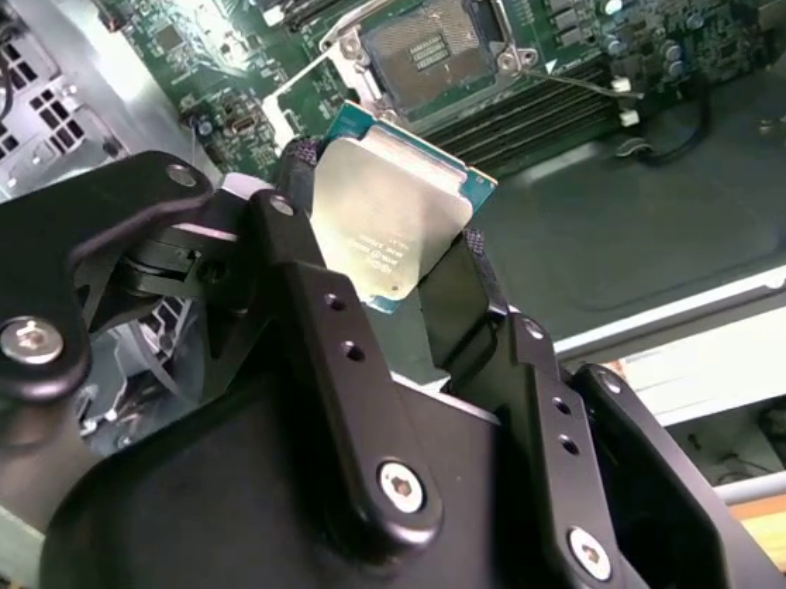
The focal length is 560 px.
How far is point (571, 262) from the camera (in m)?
0.264
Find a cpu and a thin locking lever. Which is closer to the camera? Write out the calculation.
Cpu: at (388, 216), depth ≈ 14.8 cm
Thin locking lever: at (575, 79), depth ≈ 30.4 cm
Depths: 14.8 < 30.4
Closer to the camera: cpu
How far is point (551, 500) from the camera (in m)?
0.073
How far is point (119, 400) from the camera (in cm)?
32.0
